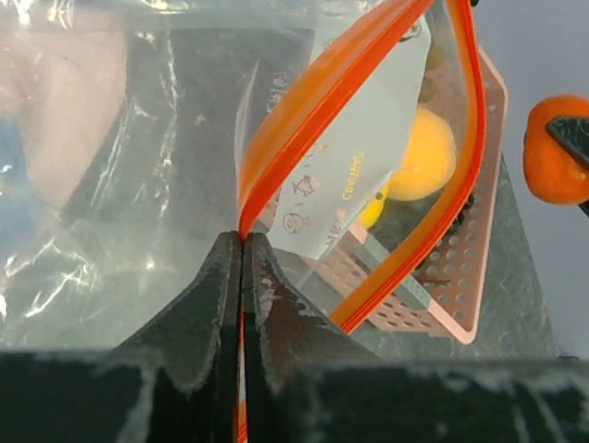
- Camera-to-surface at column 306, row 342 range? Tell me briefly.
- It's roughly 83 mm from the lens.
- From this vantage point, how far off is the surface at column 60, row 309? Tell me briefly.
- 306 mm.
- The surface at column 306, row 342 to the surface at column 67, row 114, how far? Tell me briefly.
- Best guess: 269 mm.
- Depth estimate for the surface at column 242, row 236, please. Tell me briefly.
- 138 mm or so.
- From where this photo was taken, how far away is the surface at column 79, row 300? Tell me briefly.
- The surface at column 79, row 300 sits about 314 mm away.
